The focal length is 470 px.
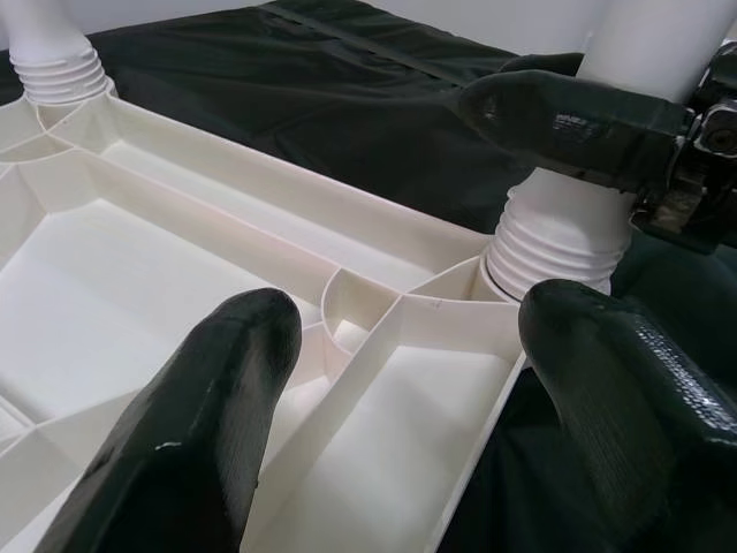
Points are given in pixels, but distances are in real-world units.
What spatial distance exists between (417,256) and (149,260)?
13.8 centimetres

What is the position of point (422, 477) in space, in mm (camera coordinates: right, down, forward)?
(17, 68, 159)

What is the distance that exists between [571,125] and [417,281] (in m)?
0.119

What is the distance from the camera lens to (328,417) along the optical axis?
0.543 ft

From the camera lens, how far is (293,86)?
41.5 cm

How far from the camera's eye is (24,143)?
252 mm

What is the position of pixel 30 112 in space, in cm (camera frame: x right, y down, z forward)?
(-18.7, -8.9, 25.6)

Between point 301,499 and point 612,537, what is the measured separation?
0.360 feet

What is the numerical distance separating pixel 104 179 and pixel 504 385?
239mm

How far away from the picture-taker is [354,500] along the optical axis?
6.09 inches

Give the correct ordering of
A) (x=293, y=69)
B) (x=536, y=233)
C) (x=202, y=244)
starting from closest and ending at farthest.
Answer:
(x=536, y=233), (x=202, y=244), (x=293, y=69)

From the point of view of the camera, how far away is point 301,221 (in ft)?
0.879

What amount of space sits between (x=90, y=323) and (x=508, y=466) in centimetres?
18.9

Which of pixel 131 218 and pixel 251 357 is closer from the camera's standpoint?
pixel 251 357

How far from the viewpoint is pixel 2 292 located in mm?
222

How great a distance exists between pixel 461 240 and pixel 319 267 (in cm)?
6.8

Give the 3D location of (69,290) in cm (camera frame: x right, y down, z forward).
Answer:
(-14.6, 0.7, 22.5)

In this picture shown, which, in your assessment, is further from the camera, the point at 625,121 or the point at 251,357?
the point at 625,121

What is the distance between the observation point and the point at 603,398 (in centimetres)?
7.1

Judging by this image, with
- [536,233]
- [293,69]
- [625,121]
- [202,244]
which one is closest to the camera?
[625,121]

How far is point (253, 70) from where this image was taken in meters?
0.434

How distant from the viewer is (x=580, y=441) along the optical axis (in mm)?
77

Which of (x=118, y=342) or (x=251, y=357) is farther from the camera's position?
(x=118, y=342)
